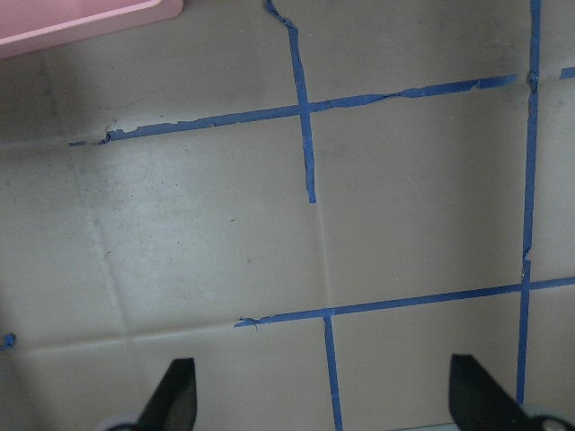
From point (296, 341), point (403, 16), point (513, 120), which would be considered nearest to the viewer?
point (403, 16)

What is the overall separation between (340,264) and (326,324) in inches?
3.20

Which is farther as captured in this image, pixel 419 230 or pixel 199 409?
pixel 199 409

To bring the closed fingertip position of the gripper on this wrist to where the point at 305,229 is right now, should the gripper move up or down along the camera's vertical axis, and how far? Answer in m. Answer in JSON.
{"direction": "up", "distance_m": 0.042}

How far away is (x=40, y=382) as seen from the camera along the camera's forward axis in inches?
20.96

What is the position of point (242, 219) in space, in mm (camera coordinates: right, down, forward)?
(-53, 4, 471)

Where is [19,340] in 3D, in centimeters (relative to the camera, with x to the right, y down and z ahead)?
(-33.4, 15.5, 51.4)

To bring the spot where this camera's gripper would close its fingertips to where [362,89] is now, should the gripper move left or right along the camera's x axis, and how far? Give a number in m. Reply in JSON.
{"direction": "right", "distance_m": 0.064}

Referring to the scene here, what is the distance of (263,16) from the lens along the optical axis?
0.409 meters

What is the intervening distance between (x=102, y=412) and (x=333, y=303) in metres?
0.338

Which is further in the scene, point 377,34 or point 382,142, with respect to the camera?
point 382,142

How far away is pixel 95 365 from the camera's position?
526 mm

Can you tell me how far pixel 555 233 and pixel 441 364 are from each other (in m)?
0.209

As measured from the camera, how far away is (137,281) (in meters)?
0.492

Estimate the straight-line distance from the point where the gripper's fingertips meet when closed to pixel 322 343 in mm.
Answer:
376

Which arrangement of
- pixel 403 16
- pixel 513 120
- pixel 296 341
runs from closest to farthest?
pixel 403 16, pixel 513 120, pixel 296 341

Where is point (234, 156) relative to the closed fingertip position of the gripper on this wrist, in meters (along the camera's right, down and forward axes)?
(-0.070, -0.121, 0.289)

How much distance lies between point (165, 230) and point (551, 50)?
1.472 feet

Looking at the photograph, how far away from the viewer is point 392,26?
0.413 m

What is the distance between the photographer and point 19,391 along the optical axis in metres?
0.536

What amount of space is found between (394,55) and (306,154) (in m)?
0.133

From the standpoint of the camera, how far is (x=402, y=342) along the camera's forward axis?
1.711 ft

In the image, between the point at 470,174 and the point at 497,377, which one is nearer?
the point at 470,174

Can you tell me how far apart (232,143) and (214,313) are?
207mm

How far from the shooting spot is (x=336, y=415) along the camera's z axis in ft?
1.814

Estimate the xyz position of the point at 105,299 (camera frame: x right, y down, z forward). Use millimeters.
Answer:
(-219, 100, 499)

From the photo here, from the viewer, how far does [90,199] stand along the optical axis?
1.515ft
